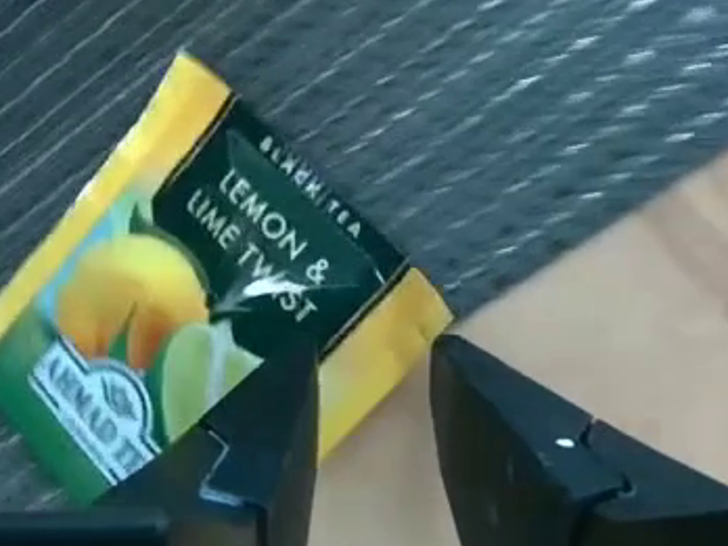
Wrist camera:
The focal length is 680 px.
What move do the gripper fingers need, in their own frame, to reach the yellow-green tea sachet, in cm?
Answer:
left: 3.1cm, up: 1.2cm, forward: 1.9cm
